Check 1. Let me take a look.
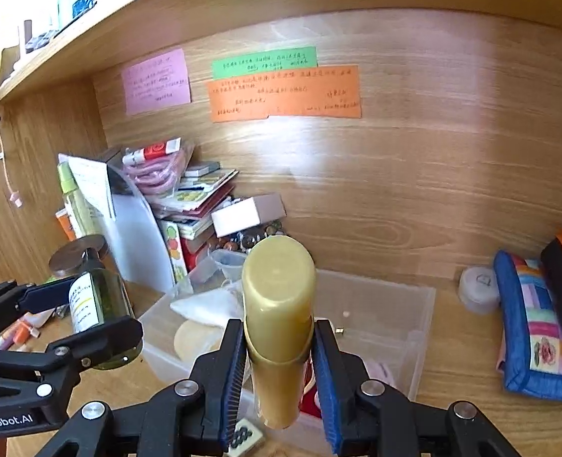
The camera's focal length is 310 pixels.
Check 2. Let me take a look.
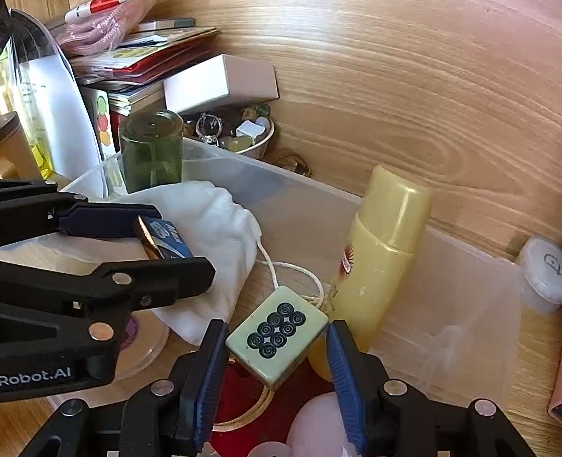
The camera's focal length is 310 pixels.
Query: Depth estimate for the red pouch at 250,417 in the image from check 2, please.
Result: Around 11.1 centimeters.
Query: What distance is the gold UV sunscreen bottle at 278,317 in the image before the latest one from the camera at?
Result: Around 9.3 centimeters.
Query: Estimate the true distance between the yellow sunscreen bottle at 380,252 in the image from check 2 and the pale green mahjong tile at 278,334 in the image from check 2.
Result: Around 4.9 centimeters.
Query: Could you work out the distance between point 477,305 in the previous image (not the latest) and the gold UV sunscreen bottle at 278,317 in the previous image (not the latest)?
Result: Around 33.5 centimeters.
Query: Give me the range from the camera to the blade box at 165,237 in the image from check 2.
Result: Around 15.2 centimeters.
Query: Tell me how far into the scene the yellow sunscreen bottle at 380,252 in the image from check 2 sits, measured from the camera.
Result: Around 11.1 centimeters.
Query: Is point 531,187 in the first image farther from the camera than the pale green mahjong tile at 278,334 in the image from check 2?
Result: Yes.
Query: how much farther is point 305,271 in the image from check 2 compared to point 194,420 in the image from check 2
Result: Around 14.2 centimeters.
